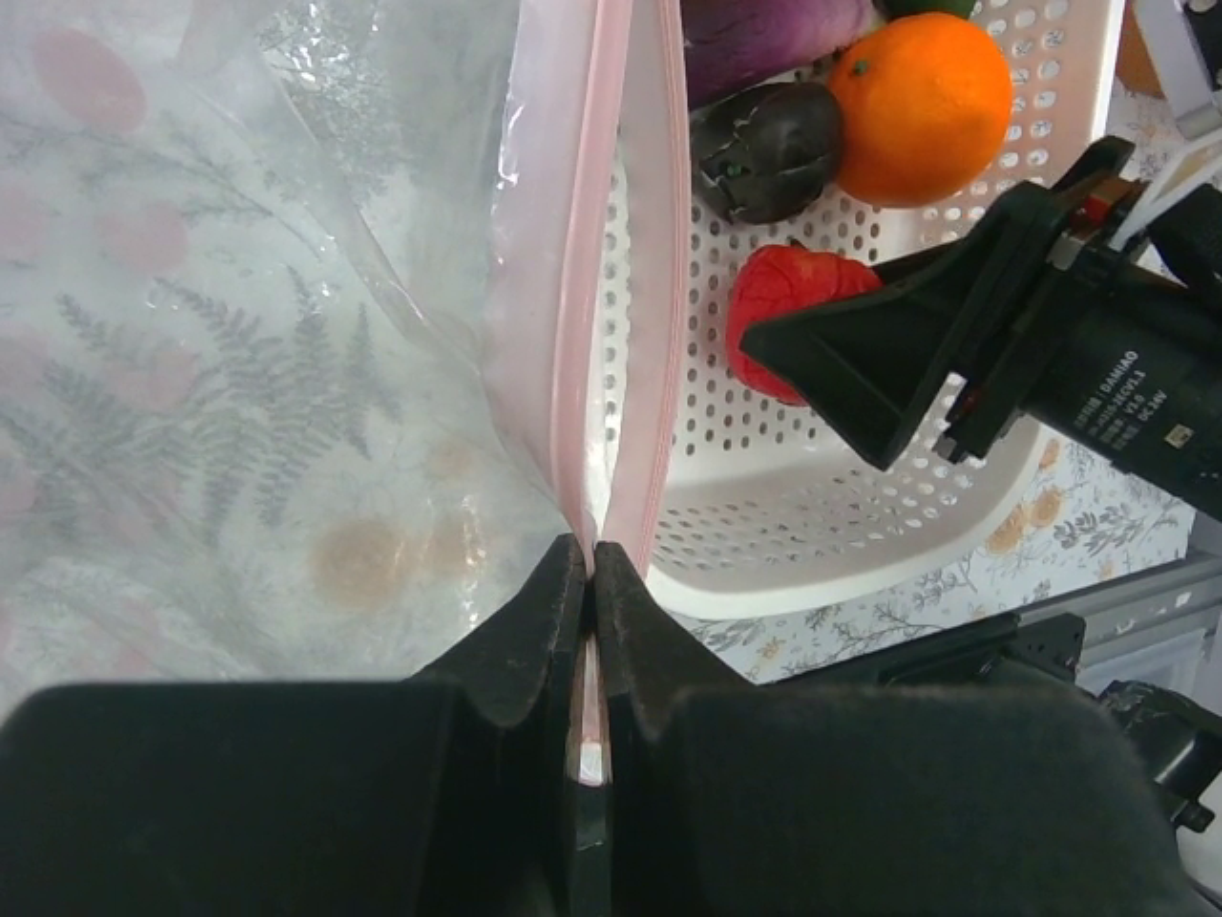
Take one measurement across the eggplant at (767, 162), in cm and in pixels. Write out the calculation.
Physical size ≈ 5.1 cm
Edges: (767, 85), (767, 222)
Apparent size = 222 - 85 = 137 px
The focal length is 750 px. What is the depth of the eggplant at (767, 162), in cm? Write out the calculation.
Distance = focal length × physical size / apparent size = 750 × 5.1 / 137 = 27.9 cm
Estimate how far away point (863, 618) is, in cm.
45.1
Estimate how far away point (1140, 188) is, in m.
0.218
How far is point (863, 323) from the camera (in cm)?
26.0
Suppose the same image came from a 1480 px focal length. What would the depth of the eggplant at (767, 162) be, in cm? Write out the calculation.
Distance = focal length × physical size / apparent size = 1480 × 5.1 / 137 = 55.1 cm
